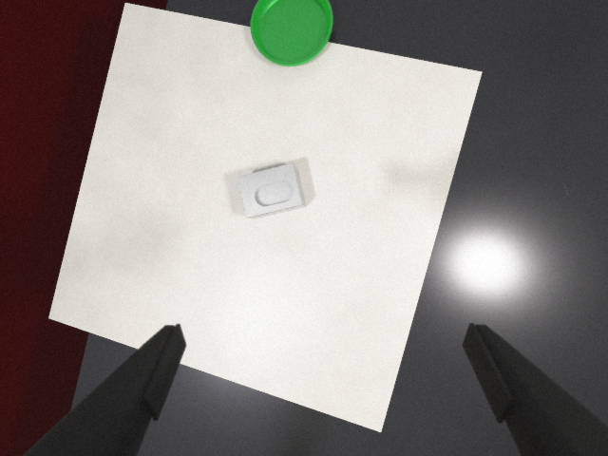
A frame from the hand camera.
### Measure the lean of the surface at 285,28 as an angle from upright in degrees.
90

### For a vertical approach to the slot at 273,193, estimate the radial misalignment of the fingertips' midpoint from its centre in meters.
0.101

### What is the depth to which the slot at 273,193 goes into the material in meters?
0.007

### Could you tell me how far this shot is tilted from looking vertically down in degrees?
8

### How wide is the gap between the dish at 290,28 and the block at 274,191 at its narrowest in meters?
0.110

